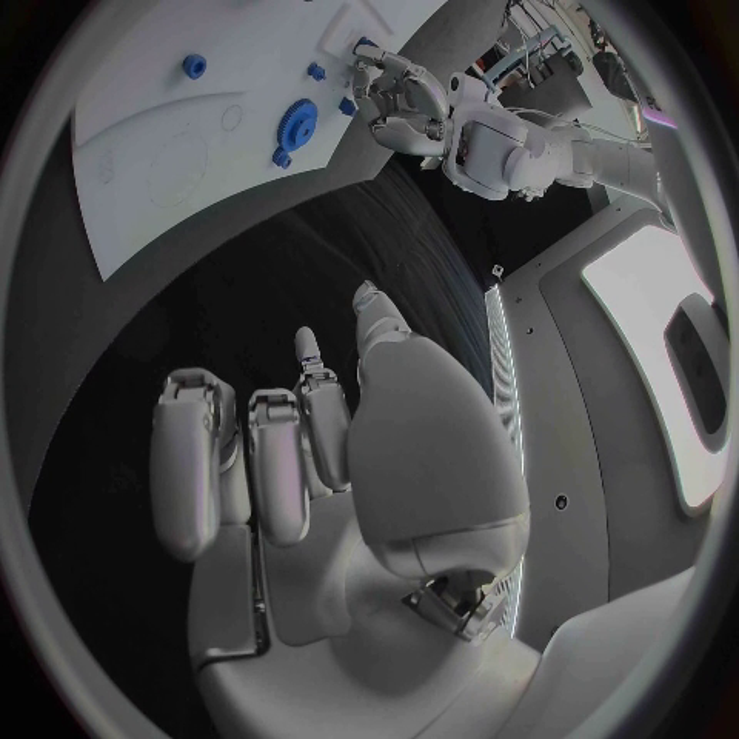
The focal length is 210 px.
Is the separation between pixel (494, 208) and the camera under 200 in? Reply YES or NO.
YES
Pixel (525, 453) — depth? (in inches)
44.1 in
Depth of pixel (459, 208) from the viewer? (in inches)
93.6 in
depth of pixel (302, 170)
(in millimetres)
280 mm
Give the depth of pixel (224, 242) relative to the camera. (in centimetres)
24.7 cm
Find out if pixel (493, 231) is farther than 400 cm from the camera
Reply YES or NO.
NO
